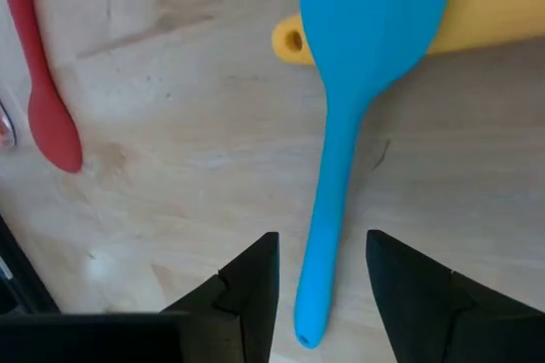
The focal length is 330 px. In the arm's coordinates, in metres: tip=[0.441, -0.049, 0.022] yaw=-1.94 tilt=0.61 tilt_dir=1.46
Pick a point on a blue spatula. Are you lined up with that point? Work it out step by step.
Blue spatula: at (330, 182)
Where the gripper would land if it went straight down: (331, 229)
Offset right in the image ≈ -0.001 m
Offset up in the image ≈ 0.020 m
Image right, in the arm's axes = (cos(yaw), sin(yaw)) = (cos(-1.94), sin(-1.94)) = (-0.361, -0.933)
Image up, in the arm's axes = (-sin(yaw), cos(yaw)) = (0.933, -0.361)
Move = offset right · image right + offset up · image up = -0.001 · (-0.361, -0.933) + 0.020 · (0.933, -0.361) = (0.019, -0.006) m
Goal = tip + move = (0.441, -0.049) + (0.019, -0.006) = (0.460, -0.055) m
Length of the move = √(0.019² + (-0.006)²) = 0.01992 m
Lined up (within 0.02 m)? 0.01992 < 0.02, so yes
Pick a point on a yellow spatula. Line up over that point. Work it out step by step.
Yellow spatula: at (510, 25)
Where the gripper would land if it went straight down: (331, 229)
Offset right in the image ≈ 0.037 m
Offset up in the image ≈ 0.066 m
Image right, in the arm's axes = (cos(yaw), sin(yaw)) = (cos(-1.94), sin(-1.94)) = (-0.361, -0.933)
Image up, in the arm's axes = (-sin(yaw), cos(yaw)) = (0.933, -0.361)
Move = offset right · image right + offset up · image up = 0.037 · (-0.361, -0.933) + 0.066 · (0.933, -0.361) = (0.048, -0.058) m
Goal = tip + move = (0.441, -0.049) + (0.048, -0.058) = (0.489, -0.107) m
Length of the move = √(0.048² + (-0.058)²) = 0.075 m
Lined up to begin with (within 0.02 m)? 0.075 ≥ 0.02, so no
